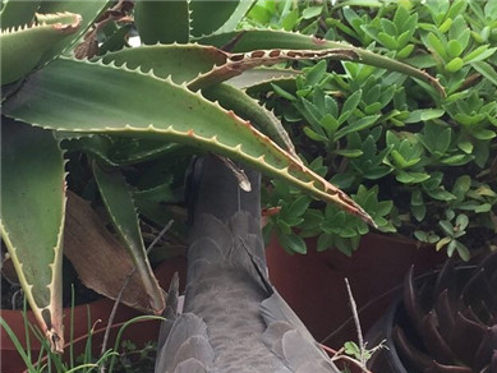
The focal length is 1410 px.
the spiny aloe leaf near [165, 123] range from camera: 704mm
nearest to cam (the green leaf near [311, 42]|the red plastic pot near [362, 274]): the green leaf
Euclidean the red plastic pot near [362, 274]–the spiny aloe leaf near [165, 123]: 254mm
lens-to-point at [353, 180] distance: 858mm
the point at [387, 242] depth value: 902mm
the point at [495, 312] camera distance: 865mm
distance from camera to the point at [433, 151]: 841mm
